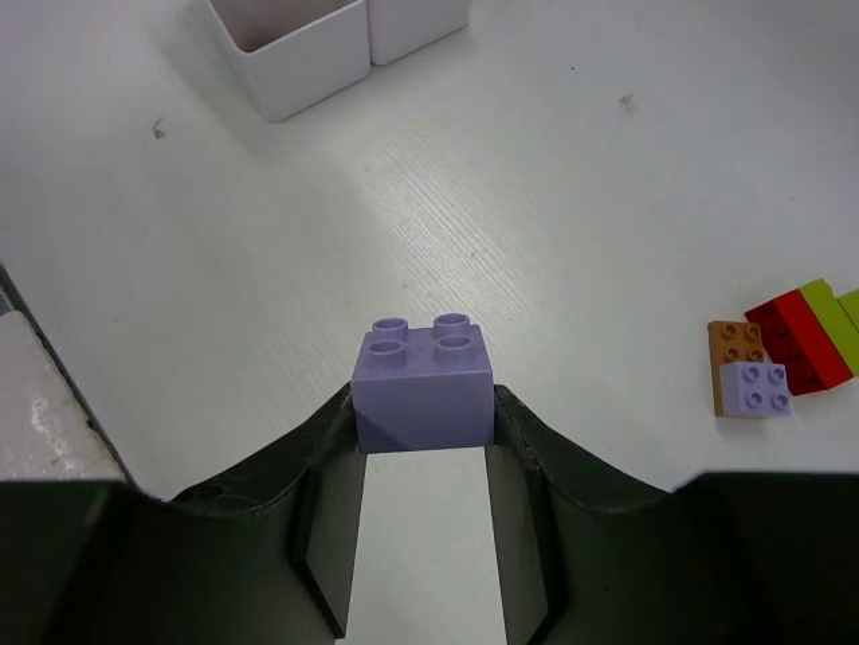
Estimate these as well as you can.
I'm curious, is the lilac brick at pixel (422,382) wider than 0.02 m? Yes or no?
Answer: Yes
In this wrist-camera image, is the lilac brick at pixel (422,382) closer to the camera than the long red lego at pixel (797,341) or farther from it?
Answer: Closer
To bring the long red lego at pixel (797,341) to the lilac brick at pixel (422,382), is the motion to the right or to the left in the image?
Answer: Left
